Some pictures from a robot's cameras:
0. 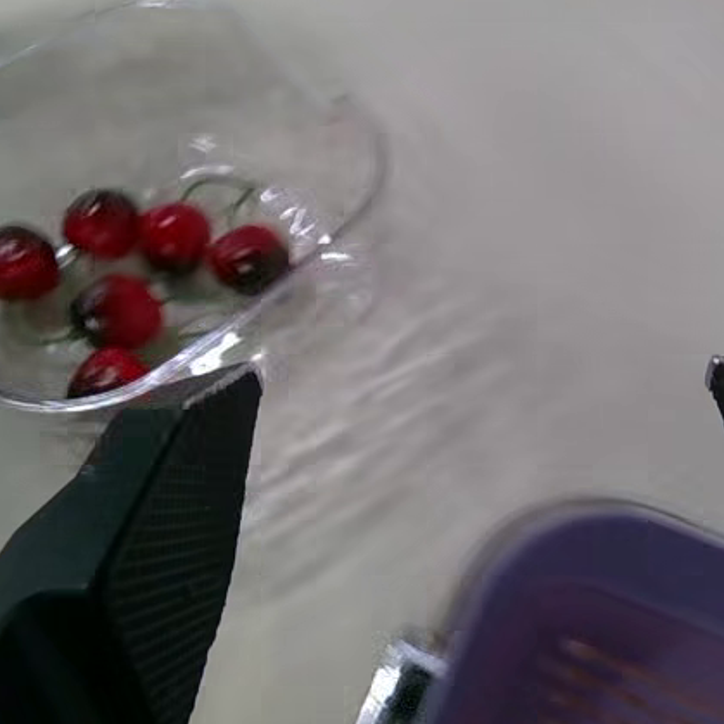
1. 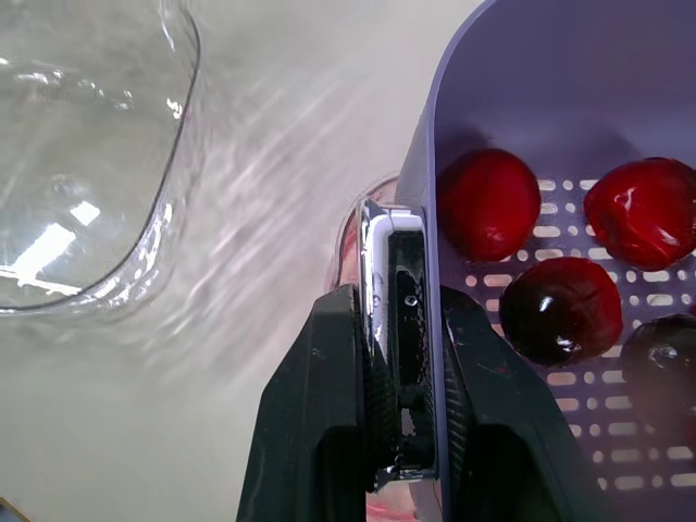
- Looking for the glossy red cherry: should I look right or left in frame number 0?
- left
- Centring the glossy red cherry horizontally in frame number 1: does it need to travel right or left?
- left
